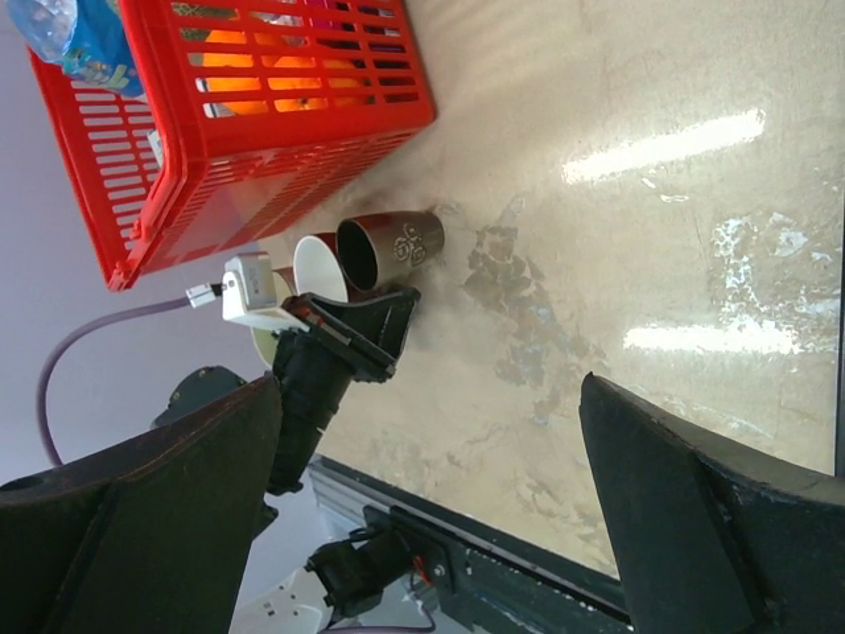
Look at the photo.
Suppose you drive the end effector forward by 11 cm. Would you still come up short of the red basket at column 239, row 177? yes
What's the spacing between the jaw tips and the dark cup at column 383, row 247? 30.3 cm
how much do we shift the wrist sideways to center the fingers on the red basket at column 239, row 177 left 14.5 cm
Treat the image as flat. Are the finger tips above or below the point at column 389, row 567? above
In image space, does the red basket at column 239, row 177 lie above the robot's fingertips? yes
